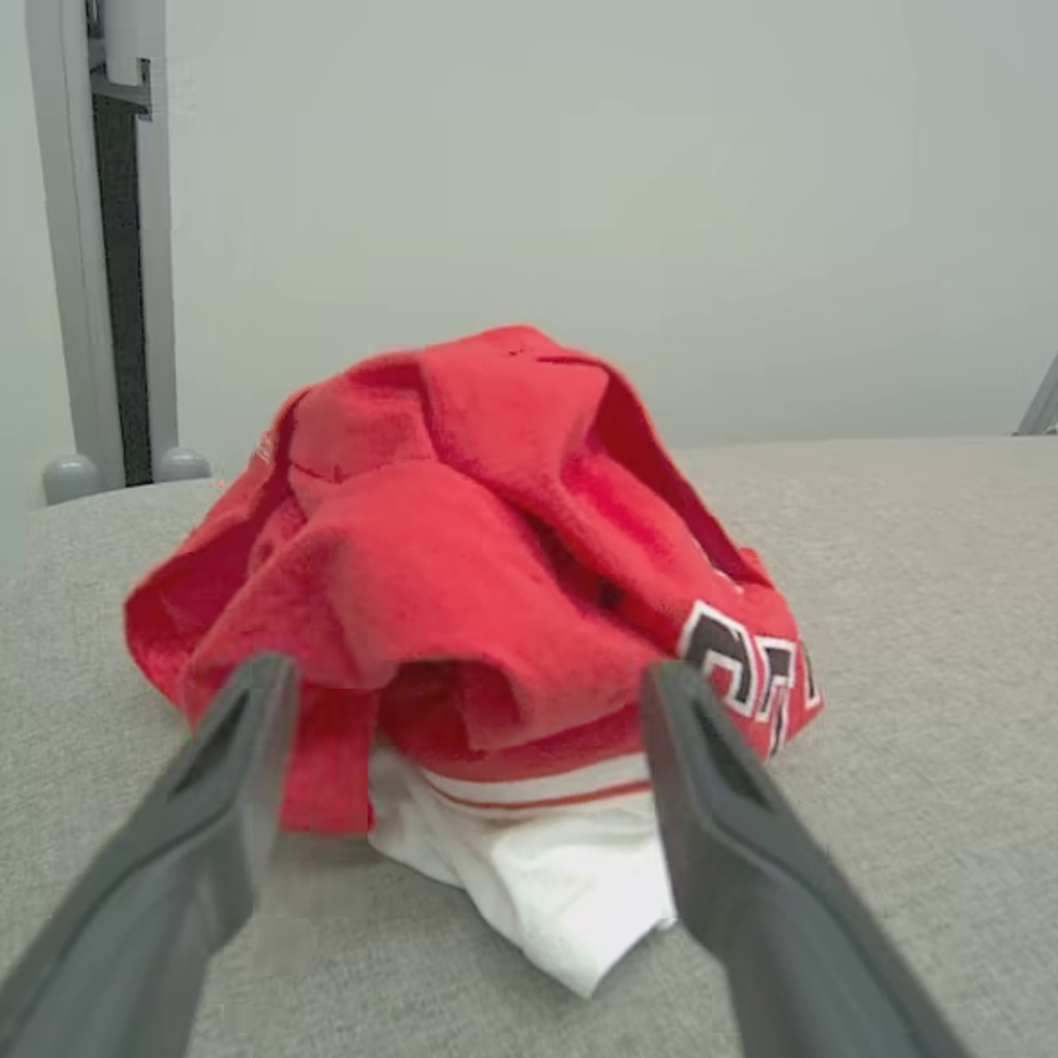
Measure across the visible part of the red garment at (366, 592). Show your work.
Actual size ≈ 16.6 cm
Endpoints: (128, 639), (718, 525)
Size in the image = √((718 - 128)² + (639 - 525)²) = 601 px
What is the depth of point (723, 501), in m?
0.425
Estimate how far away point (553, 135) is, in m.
0.644
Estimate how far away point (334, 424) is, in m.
0.193
